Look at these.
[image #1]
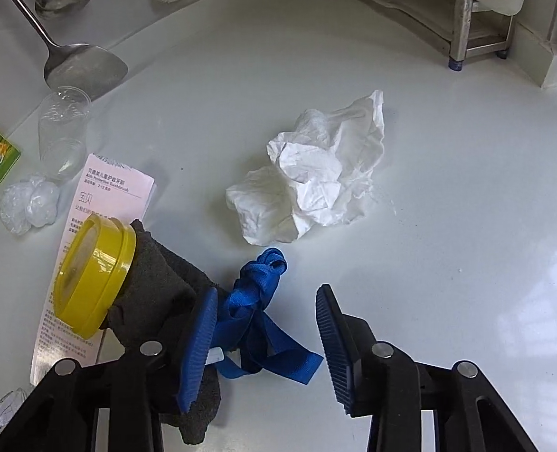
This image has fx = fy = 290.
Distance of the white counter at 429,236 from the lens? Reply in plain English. Roughly 14.1 centimetres from the viewpoint.
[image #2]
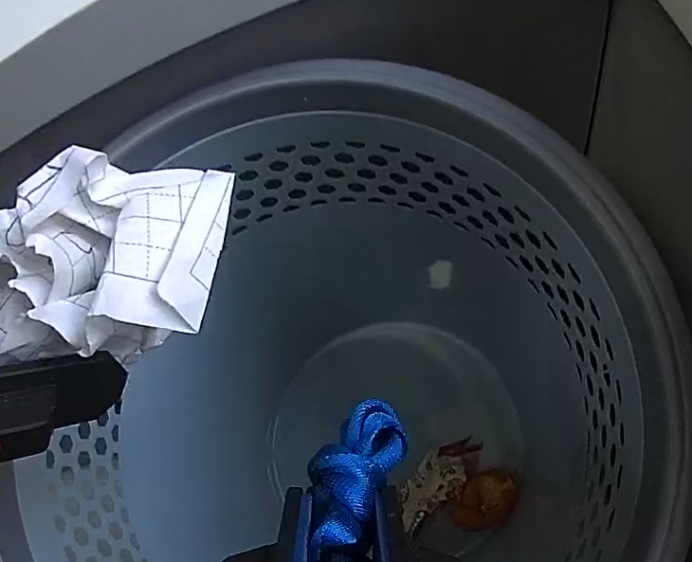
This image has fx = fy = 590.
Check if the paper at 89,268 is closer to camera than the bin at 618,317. Yes
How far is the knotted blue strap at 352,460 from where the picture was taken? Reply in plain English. That's 11.2 centimetres.
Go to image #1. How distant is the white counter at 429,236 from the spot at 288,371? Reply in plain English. About 9.8 centimetres, straight-line.
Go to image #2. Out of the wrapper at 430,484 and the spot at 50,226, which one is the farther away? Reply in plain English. Farther: the wrapper at 430,484
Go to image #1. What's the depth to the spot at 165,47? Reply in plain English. Approximately 30.4 centimetres.
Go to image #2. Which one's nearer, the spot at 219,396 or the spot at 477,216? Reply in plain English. It looks like the spot at 477,216 is nearer.
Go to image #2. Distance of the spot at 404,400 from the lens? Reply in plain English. Looks like 41.4 centimetres.
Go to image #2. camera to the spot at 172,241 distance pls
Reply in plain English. About 11.3 centimetres from the camera.
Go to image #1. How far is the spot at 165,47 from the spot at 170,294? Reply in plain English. It comes to 33.2 centimetres.
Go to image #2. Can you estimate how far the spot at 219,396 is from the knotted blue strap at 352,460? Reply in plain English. About 26.6 centimetres, straight-line.
